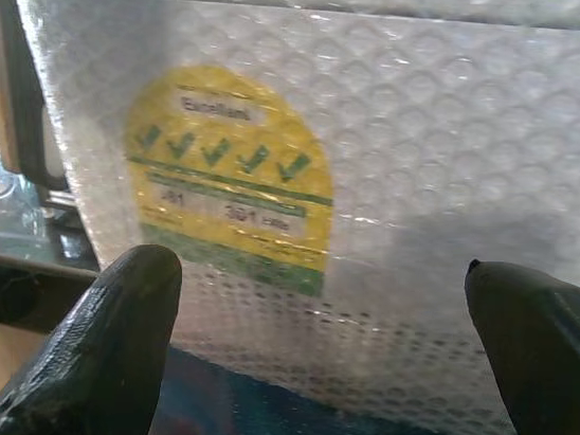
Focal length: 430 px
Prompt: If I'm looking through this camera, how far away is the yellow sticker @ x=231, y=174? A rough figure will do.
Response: From where the picture was taken, the yellow sticker @ x=231, y=174 is about 15 cm away.

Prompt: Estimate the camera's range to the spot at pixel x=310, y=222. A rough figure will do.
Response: The distance from the camera to the spot at pixel x=310, y=222 comes out to 15 cm.

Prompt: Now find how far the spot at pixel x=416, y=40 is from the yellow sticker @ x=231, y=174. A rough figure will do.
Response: The yellow sticker @ x=231, y=174 and the spot at pixel x=416, y=40 sit about 7 cm from each other.

